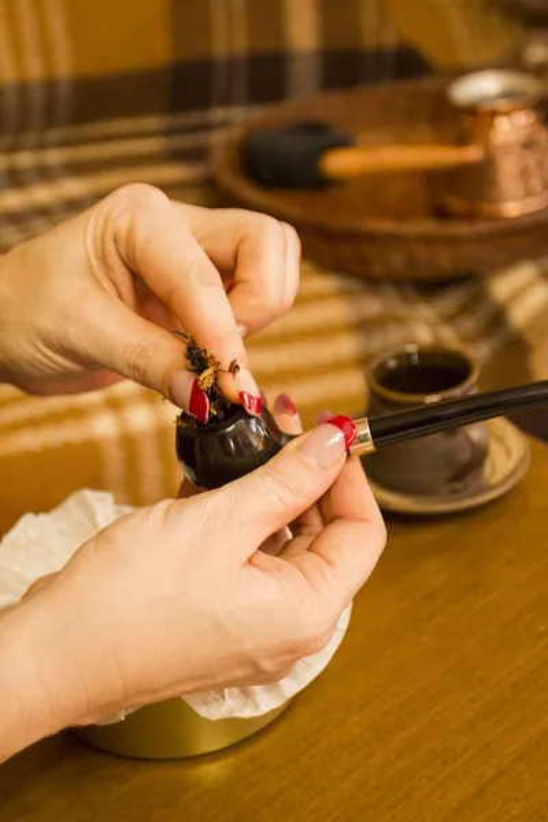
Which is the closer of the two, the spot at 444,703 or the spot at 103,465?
The spot at 444,703.
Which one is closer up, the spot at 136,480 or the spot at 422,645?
The spot at 422,645.
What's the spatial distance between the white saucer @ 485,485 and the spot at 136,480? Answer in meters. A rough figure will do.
0.25 meters.
